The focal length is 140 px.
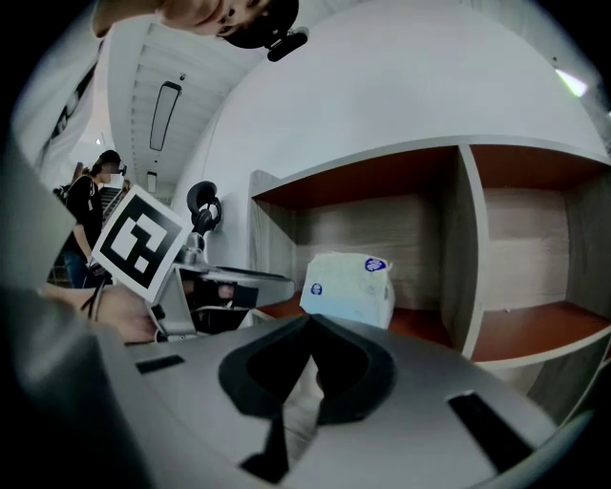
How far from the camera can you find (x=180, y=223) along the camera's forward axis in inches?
3.27

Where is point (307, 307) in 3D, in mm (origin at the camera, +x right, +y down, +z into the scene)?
(-1, 98, 214)

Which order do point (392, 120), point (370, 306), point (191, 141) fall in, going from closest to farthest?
point (370, 306) → point (392, 120) → point (191, 141)

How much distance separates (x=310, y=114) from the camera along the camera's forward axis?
33.8cm

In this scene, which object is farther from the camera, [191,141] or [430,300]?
[191,141]

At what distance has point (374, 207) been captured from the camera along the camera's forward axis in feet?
0.817

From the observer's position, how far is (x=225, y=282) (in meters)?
0.111

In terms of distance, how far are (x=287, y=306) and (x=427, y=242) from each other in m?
0.264

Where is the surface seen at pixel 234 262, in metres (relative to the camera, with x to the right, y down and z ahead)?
(-0.293, 0.071, 0.531)

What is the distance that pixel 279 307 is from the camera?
24.6 cm

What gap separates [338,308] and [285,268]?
16.6cm

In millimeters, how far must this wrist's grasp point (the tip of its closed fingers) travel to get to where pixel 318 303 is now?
107

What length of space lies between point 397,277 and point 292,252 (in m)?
0.226

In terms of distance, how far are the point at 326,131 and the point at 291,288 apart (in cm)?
37.0

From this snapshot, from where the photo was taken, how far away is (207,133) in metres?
1.106

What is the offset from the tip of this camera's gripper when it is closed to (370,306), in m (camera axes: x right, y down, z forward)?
(0.083, 0.023, 0.054)

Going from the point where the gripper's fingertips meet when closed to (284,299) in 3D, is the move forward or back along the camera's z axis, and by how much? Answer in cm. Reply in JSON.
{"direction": "forward", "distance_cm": 4.9}

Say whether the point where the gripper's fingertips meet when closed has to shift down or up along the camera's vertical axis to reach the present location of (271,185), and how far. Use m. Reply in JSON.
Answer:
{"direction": "up", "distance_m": 0.144}

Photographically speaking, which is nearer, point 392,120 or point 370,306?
point 370,306

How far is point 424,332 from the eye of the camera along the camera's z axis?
134 mm

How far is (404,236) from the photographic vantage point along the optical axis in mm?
219

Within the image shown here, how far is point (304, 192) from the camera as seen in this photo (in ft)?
0.758

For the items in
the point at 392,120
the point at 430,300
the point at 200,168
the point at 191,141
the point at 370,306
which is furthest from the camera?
the point at 191,141

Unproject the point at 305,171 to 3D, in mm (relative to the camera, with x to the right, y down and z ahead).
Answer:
(-4, -94, 176)

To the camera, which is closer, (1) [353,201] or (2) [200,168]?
(1) [353,201]

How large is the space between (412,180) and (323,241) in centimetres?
20.1

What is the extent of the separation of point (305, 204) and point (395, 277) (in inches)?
8.85
